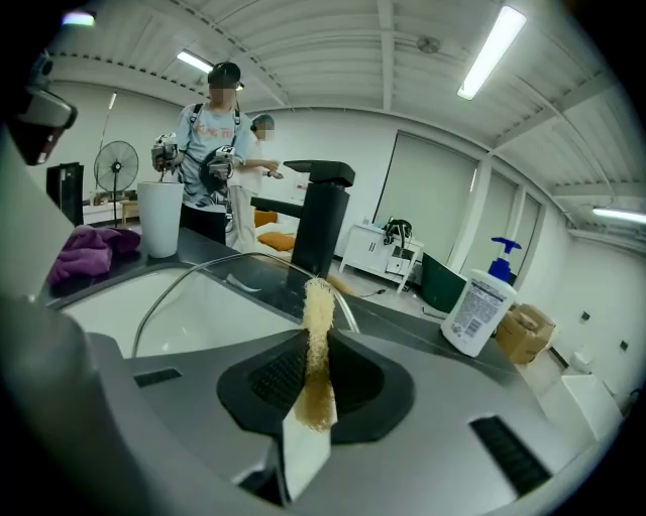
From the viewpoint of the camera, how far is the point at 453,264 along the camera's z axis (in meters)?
2.154

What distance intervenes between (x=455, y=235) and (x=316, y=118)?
10.776ft

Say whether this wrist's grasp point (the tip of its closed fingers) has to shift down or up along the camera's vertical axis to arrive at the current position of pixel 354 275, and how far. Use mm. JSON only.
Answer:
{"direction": "down", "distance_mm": 261}

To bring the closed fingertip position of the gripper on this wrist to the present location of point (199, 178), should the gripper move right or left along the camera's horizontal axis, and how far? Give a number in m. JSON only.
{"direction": "left", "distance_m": 0.667}

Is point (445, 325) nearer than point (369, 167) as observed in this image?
Yes

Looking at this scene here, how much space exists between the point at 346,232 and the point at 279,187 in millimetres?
1591

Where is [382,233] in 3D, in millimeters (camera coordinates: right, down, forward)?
(762, -294, 1967)

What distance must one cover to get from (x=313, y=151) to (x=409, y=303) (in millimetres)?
2939

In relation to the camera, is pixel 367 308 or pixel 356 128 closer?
pixel 367 308

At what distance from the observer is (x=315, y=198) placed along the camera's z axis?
0.558 ft

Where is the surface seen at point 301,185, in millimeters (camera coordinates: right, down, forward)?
(-397, -1146, 2375)

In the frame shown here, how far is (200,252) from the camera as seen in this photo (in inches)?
9.72

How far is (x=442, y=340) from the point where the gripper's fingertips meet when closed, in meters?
0.212

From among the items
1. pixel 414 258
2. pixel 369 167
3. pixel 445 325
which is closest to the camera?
pixel 445 325

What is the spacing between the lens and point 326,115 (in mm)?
2205

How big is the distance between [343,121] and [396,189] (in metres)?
1.542

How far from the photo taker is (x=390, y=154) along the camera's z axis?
6.983ft

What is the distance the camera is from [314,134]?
7.742 ft

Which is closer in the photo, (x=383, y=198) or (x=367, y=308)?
(x=367, y=308)

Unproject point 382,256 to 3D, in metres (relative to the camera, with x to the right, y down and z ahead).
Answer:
(0.791, 0.019, 2.052)

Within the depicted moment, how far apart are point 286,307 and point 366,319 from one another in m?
0.113

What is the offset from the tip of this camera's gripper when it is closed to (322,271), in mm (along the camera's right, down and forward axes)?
(3, -32, 84)

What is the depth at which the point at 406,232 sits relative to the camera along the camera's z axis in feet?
6.063

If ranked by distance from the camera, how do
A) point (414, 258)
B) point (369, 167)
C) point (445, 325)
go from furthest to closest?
1. point (369, 167)
2. point (414, 258)
3. point (445, 325)

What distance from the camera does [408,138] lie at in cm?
202.5

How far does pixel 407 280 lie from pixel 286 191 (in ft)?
8.892

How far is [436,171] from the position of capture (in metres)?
2.029
